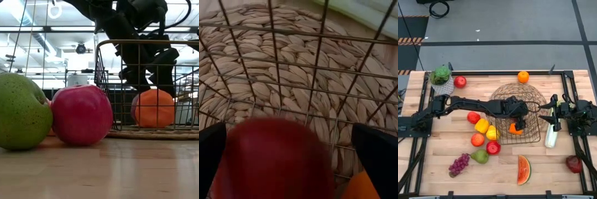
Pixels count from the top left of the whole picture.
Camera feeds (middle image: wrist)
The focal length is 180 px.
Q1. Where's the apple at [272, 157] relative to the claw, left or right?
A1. left

